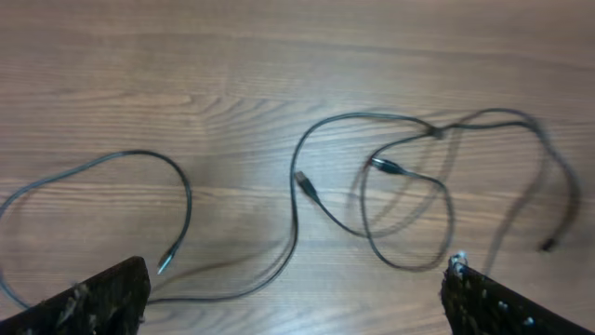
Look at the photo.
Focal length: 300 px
If you measured from the camera, how much farther would the surface at 525,248 be than the surface at 106,140? (Unit: centimeters) Answer in JSON.
Answer: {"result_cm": 6.7}
From the camera, how far is the surface at 261,122? (Unit: centimeters) Answer in JSON.
Answer: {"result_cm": 42.2}
The surface at 287,207 is how far from the camera? (Unit: centimeters) Answer in JSON.
Answer: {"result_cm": 41.9}
Estimate the distance from the camera to the surface at 184,156. (Unit: centimeters) Answer in JSON.
Answer: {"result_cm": 40.6}
I'm wondering how far the surface at 184,156 is from the surface at 525,248. (Unit: centimeters) Answer in JSON.
Answer: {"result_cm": 52.7}
